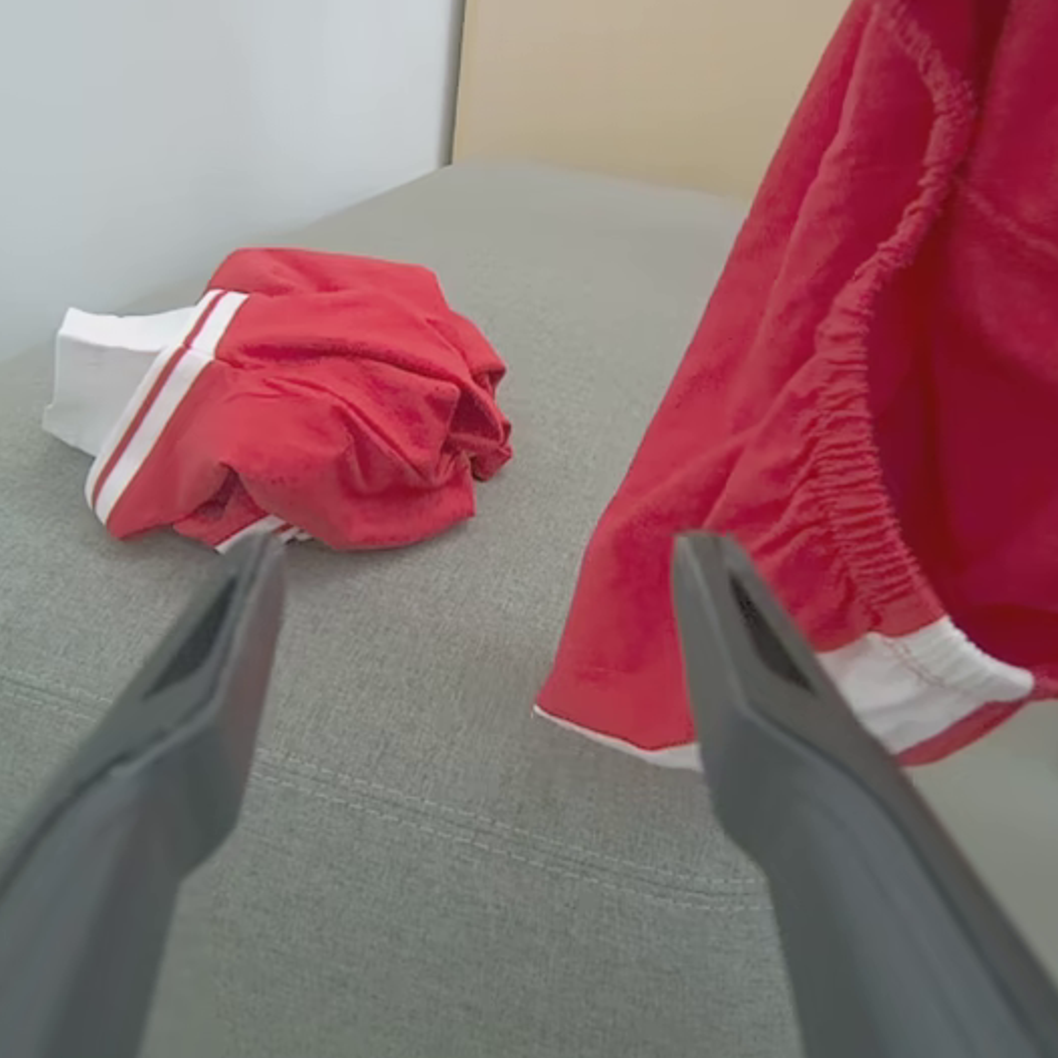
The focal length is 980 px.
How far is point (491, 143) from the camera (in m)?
1.372
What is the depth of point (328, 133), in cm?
109.9
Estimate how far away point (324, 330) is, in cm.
39.1
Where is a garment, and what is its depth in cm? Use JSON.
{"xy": [312, 425], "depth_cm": 37.2}
